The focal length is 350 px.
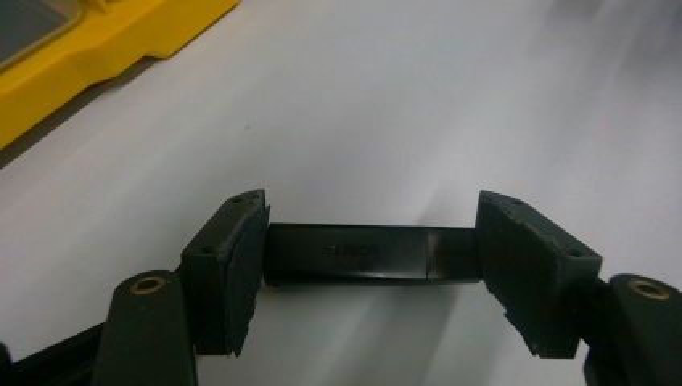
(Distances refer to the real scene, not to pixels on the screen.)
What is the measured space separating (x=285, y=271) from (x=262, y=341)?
3.5 centimetres

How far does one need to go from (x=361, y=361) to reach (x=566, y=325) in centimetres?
6.0

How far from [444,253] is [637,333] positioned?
0.04 m

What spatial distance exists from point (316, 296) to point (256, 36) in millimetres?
129

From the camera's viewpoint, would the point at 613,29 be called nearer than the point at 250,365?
No

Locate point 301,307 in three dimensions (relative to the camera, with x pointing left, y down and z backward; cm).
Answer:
(1.3, 3.7, -11.3)

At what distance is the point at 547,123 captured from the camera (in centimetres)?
15.3

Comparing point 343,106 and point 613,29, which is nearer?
point 343,106

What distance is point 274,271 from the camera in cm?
8.8

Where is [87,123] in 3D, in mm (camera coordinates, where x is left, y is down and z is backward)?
(104, -29, -141)

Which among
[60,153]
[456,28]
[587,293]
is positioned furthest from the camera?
[456,28]

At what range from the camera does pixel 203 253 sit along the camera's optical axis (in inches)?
2.57

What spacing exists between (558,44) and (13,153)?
0.25 metres

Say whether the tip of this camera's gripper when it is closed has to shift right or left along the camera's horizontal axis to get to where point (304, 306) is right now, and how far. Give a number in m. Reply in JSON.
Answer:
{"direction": "left", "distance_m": 0.021}

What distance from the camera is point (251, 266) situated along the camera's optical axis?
0.262 ft

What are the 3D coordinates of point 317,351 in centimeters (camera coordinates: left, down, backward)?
(0.7, 4.9, -10.7)

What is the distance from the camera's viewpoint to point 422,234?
8.9cm

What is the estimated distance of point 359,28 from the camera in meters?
0.18

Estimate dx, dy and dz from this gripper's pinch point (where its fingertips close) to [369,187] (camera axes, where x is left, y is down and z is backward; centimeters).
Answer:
(-0.1, -1.0, -2.1)

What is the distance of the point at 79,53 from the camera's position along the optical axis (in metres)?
0.13

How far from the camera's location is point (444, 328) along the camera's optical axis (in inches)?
4.38

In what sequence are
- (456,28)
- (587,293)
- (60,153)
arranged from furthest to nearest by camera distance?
(456,28), (60,153), (587,293)

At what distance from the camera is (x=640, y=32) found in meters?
0.18

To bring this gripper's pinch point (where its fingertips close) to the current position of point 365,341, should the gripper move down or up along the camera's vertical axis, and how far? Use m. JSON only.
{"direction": "down", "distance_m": 0.039}

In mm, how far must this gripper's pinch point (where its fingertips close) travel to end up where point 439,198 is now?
35

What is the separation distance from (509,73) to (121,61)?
0.17 metres

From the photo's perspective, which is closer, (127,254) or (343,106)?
(127,254)
